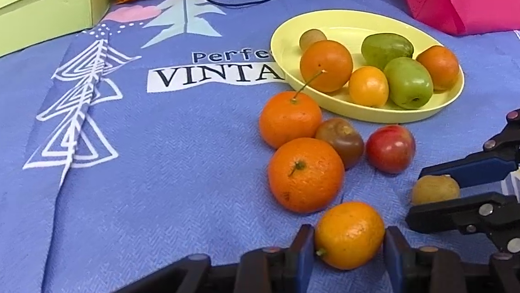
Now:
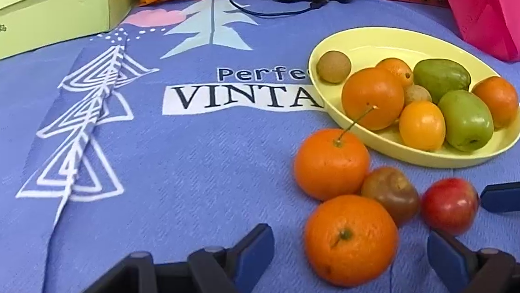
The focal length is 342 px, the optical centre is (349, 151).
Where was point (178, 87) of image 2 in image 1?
[159, 70]
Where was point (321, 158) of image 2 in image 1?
[280, 114]
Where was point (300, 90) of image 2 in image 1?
[264, 66]
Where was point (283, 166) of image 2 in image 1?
[251, 126]
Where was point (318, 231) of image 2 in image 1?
[278, 166]
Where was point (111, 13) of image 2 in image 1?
[93, 11]
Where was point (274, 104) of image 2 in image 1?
[242, 79]
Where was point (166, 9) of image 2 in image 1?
[142, 5]
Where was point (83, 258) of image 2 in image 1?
[85, 210]
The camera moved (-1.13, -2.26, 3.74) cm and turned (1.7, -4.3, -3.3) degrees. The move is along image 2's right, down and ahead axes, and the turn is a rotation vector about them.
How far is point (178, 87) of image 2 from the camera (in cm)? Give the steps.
Match in image 1: (159, 70)
Lens distortion: too large to triangulate
Depth by eye ≈ 23.1 cm
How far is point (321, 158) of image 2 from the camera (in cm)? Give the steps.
Match in image 1: (280, 114)
Lens distortion: small
With the camera's turn undone = (280, 114) rotated by (-1.7, 4.3, 3.3) degrees = (308, 121)
Parallax in y = 121 − 158 = -37 px
Pixels from centre = 121 − 151 = -30 px
Depth = (focal length × move down − pixels from centre × move ahead) / parallax = (342 × (-2.26) − (-30) × 3.74) / (-37) = (-772.92 − (-112.2)) / (-37) = -660.72 / (-37) = 17.9 cm
